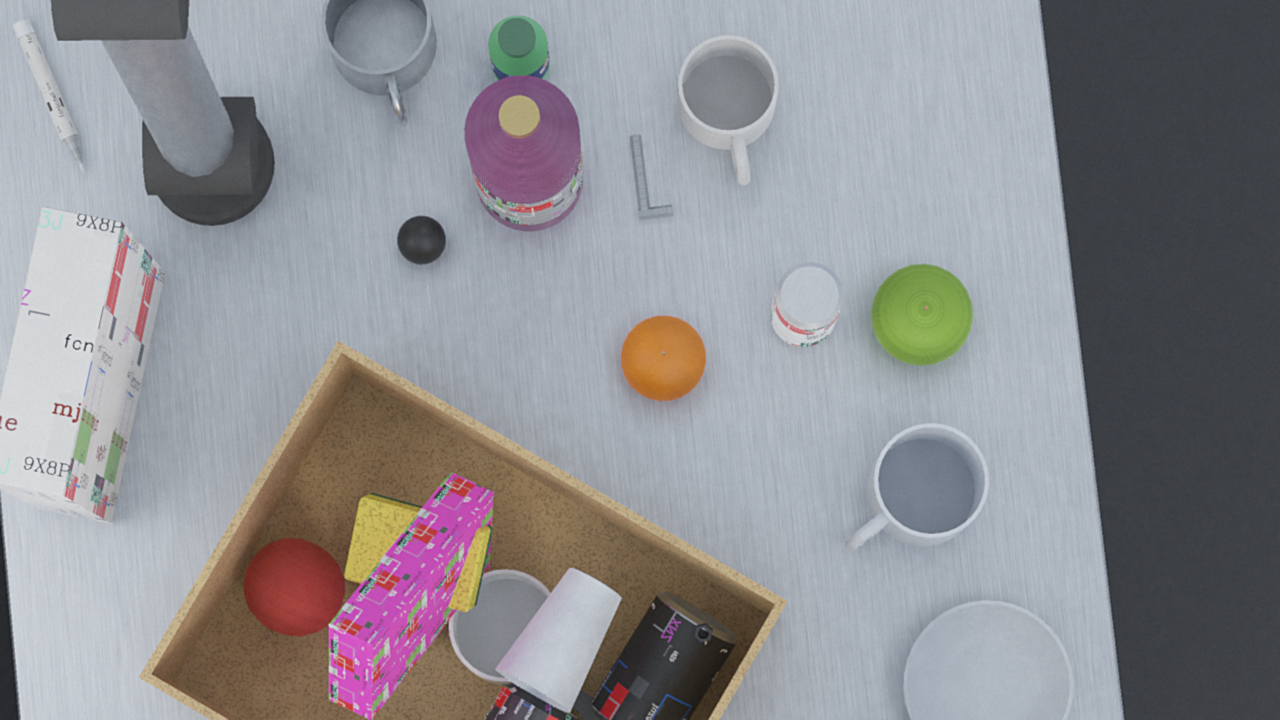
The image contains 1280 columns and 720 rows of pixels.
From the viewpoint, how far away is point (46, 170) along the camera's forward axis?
3.507 m

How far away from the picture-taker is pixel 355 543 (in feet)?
11.005

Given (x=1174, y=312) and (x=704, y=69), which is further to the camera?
(x=1174, y=312)

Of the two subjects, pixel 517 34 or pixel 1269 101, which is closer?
pixel 517 34

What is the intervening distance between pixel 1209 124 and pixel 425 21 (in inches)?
44.56

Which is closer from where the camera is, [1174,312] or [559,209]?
[559,209]

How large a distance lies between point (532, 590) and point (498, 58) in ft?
1.400

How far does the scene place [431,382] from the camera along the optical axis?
3.489 meters

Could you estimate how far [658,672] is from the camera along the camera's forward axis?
3.377m

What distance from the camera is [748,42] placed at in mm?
3439

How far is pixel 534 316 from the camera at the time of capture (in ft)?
11.465

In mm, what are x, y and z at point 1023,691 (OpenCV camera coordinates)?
(308, 266, 3458)

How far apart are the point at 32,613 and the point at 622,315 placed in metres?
0.533

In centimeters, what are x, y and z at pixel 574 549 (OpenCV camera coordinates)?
(-5.3, 15.3, 347.1)

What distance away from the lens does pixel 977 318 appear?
3495 millimetres

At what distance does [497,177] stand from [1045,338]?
1.664ft

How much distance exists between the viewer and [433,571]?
10.748 ft
